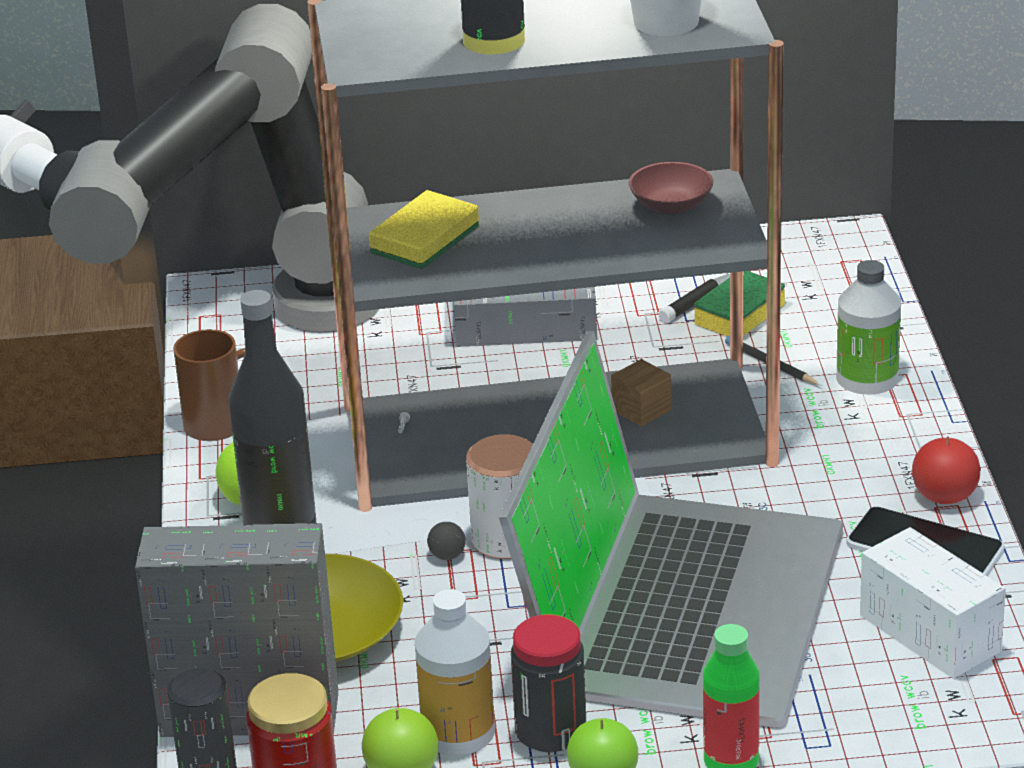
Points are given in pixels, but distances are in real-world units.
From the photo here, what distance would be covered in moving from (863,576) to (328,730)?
1.847ft

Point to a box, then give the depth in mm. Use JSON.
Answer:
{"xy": [236, 608], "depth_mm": 2578}

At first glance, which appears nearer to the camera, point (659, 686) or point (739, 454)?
point (659, 686)

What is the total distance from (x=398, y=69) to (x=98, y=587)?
5.648 feet

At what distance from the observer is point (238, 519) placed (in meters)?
2.958

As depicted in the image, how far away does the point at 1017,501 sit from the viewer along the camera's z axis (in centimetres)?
432.6

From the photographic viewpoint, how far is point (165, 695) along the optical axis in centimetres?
263.6

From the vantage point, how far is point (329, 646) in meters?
2.636

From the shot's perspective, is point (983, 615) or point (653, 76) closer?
point (983, 615)

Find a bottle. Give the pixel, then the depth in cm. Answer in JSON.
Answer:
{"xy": [269, 426], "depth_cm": 279.1}

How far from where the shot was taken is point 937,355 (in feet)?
10.391

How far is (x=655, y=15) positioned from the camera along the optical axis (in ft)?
8.992

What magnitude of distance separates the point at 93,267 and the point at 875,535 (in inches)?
79.37

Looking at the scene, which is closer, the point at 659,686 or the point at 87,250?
the point at 659,686

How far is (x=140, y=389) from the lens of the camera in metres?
4.462

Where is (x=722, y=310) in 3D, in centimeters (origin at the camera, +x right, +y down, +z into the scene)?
(24.1, -8.4, 321.1)

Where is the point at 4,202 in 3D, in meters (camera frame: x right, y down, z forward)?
(-0.955, -0.341, 5.268)

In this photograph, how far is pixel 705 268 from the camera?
9.381ft

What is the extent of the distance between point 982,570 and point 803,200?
29.21 inches
